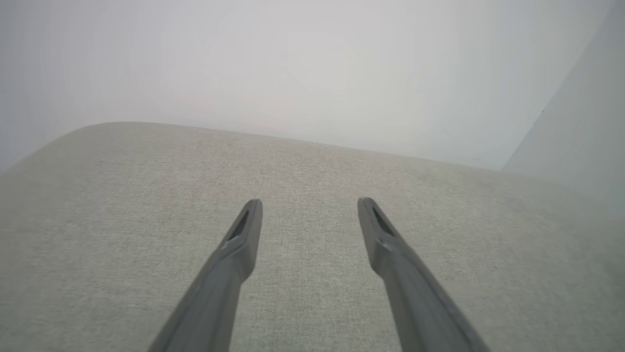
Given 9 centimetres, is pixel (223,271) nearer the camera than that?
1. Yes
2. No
1. Yes
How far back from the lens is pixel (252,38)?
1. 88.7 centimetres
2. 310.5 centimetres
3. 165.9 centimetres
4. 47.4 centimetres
4. 47.4 centimetres
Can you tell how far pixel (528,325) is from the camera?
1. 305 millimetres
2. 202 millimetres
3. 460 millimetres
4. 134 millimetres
2. 202 millimetres
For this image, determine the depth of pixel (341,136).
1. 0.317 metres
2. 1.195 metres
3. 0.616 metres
3. 0.616 metres
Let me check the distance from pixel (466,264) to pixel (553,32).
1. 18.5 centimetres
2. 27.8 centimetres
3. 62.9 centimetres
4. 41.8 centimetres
3. 62.9 centimetres
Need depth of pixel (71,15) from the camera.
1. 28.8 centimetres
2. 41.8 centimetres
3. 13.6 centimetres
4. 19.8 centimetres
2. 41.8 centimetres
